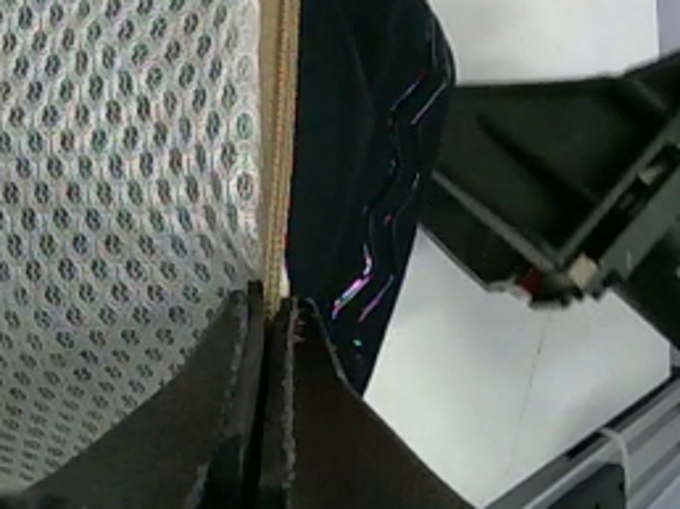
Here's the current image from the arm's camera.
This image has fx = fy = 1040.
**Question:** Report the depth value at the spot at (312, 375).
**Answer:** 0.11 metres

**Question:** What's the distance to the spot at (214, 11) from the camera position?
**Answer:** 0.15 metres

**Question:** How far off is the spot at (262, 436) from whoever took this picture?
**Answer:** 0.10 metres

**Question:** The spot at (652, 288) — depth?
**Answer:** 0.36 metres

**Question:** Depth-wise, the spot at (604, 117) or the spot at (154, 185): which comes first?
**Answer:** the spot at (154, 185)

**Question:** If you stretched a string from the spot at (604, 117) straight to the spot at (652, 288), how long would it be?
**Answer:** 0.06 metres

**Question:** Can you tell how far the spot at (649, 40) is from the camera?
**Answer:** 0.74 metres

